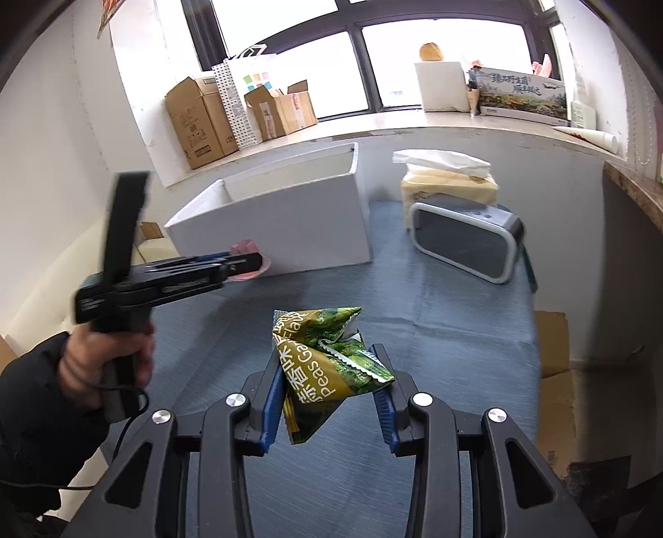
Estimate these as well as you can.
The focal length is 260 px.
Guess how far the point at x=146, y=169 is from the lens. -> approx. 79.7 cm
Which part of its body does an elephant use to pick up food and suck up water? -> An elephant uses its trunk.
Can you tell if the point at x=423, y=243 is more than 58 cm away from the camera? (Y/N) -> N
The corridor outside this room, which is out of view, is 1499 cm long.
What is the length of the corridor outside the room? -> 1499 cm
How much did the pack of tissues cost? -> The photo doesn't show what the tissues cost, so I can't tell.
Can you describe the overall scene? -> A covered table stands by a curved wall under a wide window, with boxes and other items along the sill. Gripper jaws in the foreground hold a crumpled snack packet, while a person on the left holds another dark gripping device. An open box, a pack of tissues and a rounded device with a dark front panel sit on the table.
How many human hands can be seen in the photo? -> One human hand can be seen.
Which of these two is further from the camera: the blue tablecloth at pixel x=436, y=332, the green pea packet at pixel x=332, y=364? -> the blue tablecloth
